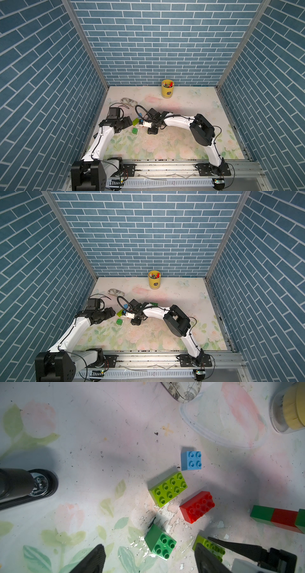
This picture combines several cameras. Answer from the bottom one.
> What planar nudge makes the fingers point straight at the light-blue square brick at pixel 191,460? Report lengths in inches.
3.1 to the right / 1.4 up
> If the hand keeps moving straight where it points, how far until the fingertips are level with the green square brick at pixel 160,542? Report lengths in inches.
1.8
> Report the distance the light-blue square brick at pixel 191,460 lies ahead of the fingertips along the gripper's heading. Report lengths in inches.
5.2
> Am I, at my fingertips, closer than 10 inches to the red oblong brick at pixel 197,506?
Yes
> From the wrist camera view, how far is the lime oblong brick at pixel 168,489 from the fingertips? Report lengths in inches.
4.1
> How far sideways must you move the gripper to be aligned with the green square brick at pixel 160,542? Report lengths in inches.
0.7 to the right
